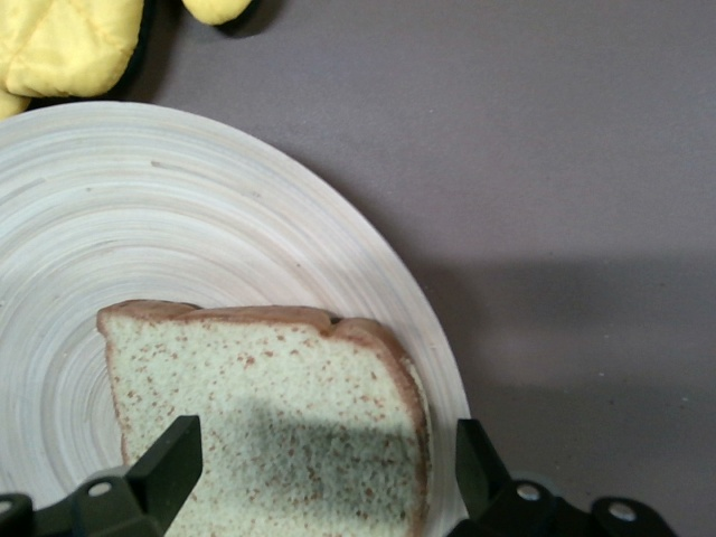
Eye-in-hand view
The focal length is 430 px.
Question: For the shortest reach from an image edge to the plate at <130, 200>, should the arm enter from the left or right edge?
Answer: left

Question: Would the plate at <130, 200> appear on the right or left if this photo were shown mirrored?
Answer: right

